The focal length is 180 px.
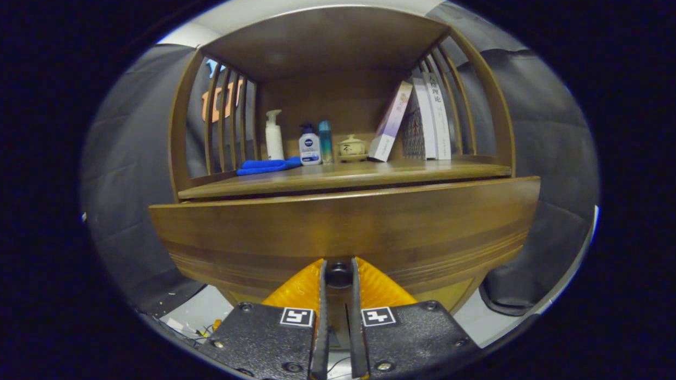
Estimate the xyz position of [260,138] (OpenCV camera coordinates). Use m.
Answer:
(-0.262, -0.202, 0.531)

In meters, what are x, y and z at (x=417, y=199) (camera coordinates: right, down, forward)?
(0.064, 0.009, 0.131)

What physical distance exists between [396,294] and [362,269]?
41mm

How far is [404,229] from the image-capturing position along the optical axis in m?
0.138

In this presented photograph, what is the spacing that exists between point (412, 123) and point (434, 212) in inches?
14.49

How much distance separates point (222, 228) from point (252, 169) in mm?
266

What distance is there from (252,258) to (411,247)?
0.158 m

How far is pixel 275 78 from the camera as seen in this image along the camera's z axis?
1.507 feet

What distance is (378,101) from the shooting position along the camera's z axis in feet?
1.596

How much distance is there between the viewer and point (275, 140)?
477mm

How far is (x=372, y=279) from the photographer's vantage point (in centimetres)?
10.5

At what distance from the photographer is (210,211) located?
5.68 inches

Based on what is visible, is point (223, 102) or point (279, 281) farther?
point (223, 102)

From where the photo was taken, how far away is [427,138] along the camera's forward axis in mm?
354

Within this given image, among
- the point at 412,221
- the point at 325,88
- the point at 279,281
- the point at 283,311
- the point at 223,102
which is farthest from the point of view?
the point at 325,88

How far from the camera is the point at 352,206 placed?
0.443 feet

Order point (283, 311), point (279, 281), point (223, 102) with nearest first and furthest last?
point (283, 311)
point (279, 281)
point (223, 102)

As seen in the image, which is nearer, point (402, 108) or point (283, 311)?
point (283, 311)

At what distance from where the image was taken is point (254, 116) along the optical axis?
500 millimetres

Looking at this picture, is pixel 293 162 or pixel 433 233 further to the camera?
pixel 293 162

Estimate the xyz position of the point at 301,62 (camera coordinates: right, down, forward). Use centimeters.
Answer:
(-11.5, -45.8, 39.7)

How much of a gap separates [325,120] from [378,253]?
465 mm

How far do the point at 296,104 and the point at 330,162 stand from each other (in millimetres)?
253
